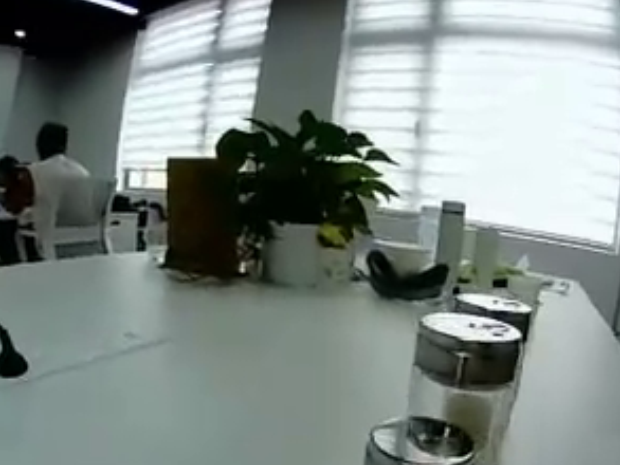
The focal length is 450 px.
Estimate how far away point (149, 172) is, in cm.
344.6
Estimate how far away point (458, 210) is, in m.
1.095
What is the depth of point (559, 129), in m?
2.081
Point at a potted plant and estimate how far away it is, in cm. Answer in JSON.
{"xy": [307, 182], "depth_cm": 87.3}
